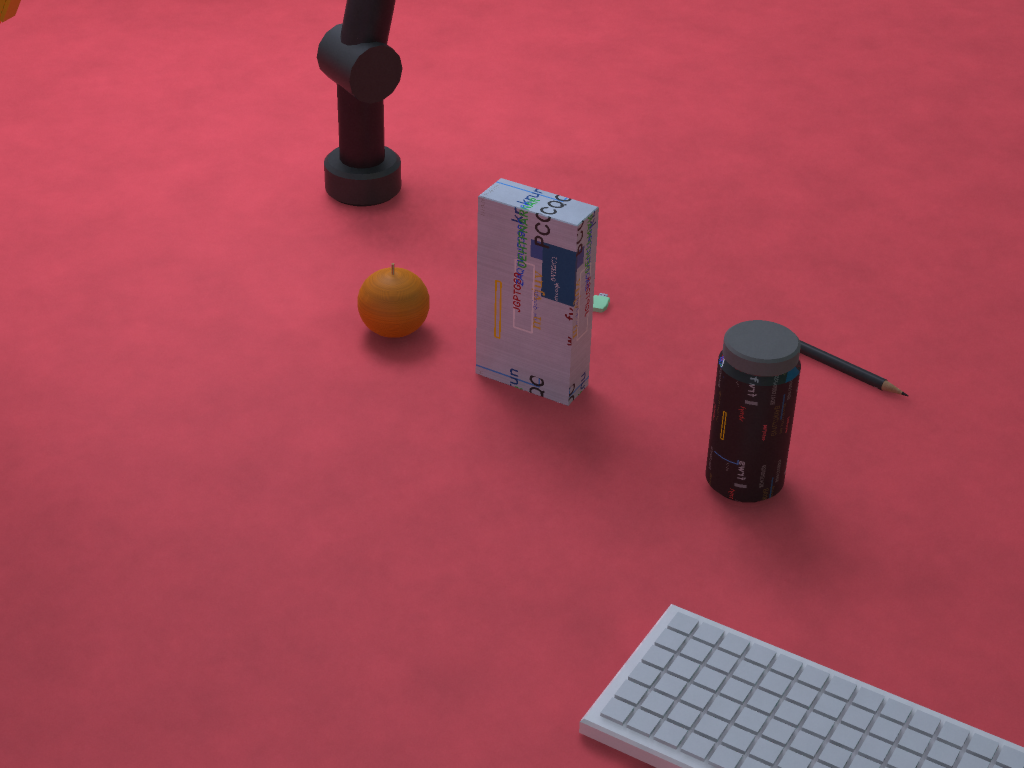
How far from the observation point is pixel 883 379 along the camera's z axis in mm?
1406

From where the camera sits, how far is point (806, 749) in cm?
106.0

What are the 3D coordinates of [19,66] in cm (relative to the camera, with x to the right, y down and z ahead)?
(-54.6, -35.2, 188.4)

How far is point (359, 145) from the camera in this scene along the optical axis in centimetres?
161.9

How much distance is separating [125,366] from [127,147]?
0.398 m

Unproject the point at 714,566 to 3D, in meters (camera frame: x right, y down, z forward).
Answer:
(0.146, 0.131, 1.225)

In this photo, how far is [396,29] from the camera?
6.529 feet

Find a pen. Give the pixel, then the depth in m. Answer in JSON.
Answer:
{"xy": [848, 368], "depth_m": 1.421}

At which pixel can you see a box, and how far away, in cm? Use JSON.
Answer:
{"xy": [535, 289], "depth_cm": 133.7}

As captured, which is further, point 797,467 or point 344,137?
point 344,137

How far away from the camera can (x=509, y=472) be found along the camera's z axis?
1.309m

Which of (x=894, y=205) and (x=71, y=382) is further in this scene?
(x=894, y=205)

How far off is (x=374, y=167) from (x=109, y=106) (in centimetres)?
35.3

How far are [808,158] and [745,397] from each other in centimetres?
59.2

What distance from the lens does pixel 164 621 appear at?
45.86 inches

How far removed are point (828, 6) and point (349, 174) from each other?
0.752 m

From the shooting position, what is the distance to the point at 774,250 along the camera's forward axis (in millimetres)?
1593

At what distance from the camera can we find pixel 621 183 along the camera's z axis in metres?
1.694

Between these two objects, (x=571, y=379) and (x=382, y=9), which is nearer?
(x=571, y=379)
